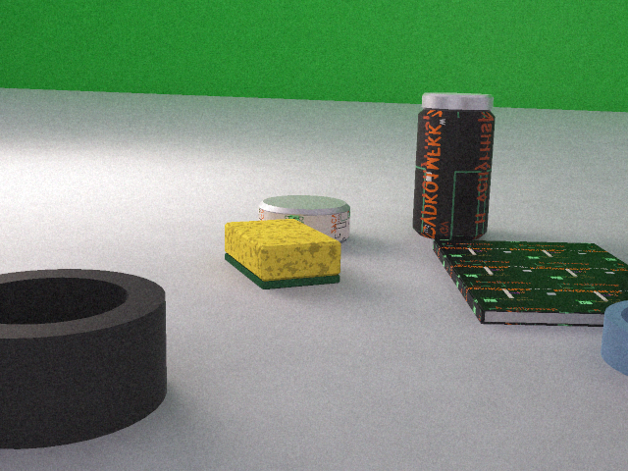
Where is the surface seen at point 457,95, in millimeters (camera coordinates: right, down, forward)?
(130, -126, 716)

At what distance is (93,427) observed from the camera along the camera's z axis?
33.6cm

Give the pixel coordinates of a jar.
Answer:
(453, 166)

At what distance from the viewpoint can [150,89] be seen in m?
4.116

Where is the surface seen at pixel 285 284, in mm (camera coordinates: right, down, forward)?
(-21, 35, 572)

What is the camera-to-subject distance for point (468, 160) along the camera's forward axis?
0.724 m

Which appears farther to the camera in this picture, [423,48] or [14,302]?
[423,48]

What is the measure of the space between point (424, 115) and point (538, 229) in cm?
18.2

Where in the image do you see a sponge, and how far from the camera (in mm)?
(282, 253), 566 mm

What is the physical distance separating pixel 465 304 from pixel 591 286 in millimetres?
96

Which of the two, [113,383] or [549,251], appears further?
[549,251]

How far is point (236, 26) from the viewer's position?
3.898m

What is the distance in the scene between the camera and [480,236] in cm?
75.7

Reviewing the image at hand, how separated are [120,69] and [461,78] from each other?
5.846ft

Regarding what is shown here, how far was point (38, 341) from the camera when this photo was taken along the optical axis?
0.319m

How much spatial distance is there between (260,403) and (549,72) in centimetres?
337.1

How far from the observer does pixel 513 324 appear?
0.503 metres

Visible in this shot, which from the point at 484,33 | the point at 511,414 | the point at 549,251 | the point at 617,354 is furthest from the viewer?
the point at 484,33

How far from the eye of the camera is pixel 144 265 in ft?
2.058
